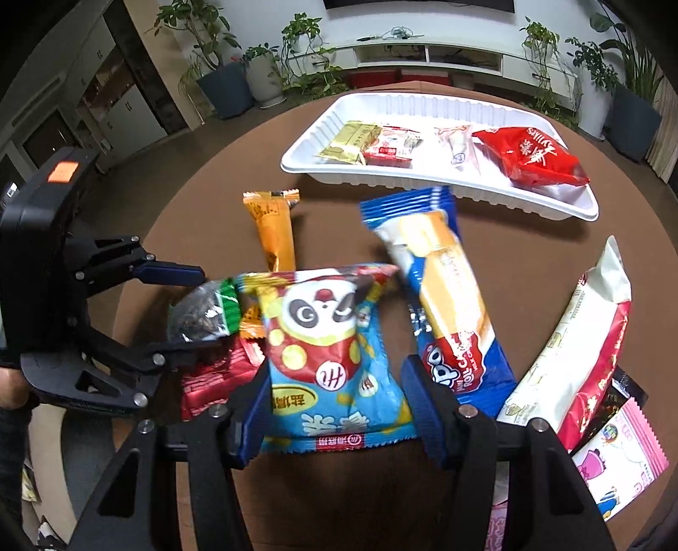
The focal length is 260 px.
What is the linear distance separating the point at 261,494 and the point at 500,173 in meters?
0.287

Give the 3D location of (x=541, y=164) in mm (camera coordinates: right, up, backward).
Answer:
(154, 89, -142)

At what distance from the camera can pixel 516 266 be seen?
13.9 cm

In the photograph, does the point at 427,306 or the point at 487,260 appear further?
the point at 487,260

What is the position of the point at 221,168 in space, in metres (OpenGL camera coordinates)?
(-0.147, 0.137, -0.286)

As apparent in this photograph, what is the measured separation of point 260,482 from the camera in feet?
0.331

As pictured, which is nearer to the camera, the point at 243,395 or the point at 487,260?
the point at 243,395

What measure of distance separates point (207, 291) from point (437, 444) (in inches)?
5.70

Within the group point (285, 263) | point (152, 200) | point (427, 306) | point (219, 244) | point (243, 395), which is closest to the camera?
point (243, 395)

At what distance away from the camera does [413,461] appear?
97 millimetres

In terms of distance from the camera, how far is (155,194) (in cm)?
149.6

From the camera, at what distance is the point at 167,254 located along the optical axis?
0.725 ft

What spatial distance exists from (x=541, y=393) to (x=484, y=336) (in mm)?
46

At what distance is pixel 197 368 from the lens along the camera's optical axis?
0.453 feet

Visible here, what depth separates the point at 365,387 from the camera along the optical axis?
0.341ft

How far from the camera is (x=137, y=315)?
0.625 ft

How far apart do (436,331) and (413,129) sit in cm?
23.8

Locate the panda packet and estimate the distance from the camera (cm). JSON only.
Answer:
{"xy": [327, 360], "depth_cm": 9.8}
